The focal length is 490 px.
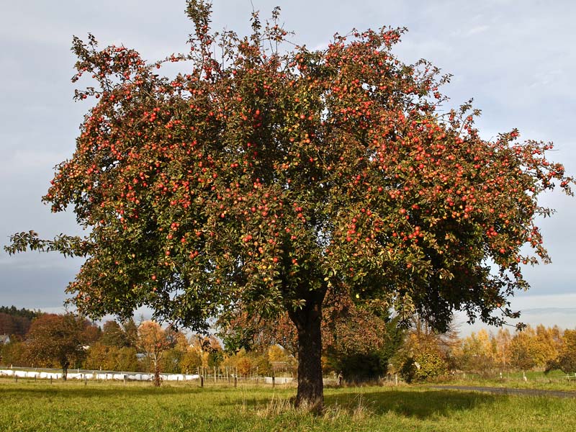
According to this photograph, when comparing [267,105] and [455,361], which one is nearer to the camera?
[267,105]

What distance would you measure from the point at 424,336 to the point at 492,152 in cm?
4881

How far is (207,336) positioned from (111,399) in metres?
14.4

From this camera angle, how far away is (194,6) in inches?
623

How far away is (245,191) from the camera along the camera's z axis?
42.5ft

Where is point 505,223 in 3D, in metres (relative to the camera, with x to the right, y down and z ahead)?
(5.63, 0.20, 12.84)

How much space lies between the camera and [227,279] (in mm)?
12812

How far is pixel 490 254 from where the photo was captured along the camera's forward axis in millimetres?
13828

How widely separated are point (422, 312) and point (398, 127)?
311 inches

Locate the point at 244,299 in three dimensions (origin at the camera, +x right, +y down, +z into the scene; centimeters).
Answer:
(-107, 204, 1214)

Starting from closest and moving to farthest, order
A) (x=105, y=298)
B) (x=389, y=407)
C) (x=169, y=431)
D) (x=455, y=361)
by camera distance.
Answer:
(x=169, y=431) < (x=105, y=298) < (x=389, y=407) < (x=455, y=361)

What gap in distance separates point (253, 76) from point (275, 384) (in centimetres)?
4075

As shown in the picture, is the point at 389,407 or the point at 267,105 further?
the point at 389,407

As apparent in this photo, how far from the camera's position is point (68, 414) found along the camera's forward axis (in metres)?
17.2

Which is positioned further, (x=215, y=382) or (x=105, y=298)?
(x=215, y=382)

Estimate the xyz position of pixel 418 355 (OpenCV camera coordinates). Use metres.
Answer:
(13.50, 14.39, 51.12)

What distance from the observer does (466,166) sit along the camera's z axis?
13023mm

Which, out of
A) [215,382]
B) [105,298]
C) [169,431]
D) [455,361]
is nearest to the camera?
[169,431]

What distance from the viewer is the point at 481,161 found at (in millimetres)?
13469

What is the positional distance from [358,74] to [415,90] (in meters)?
2.03

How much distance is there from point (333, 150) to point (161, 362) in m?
72.2

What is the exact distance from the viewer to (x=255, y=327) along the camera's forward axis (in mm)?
14930

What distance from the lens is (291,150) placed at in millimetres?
14406
